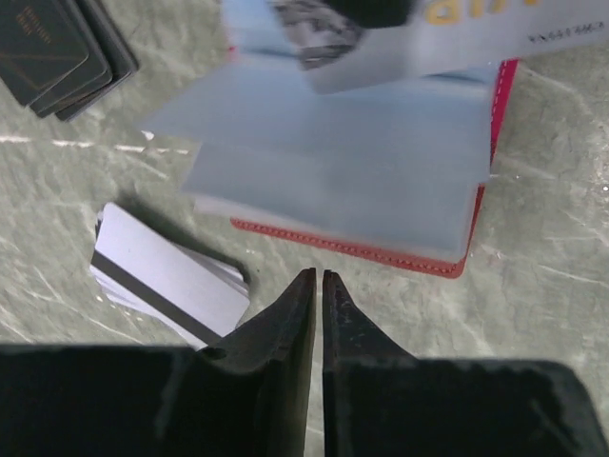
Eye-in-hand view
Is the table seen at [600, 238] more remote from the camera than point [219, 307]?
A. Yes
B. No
B
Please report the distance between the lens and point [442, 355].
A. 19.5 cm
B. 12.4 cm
A
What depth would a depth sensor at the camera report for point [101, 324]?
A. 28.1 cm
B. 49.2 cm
A
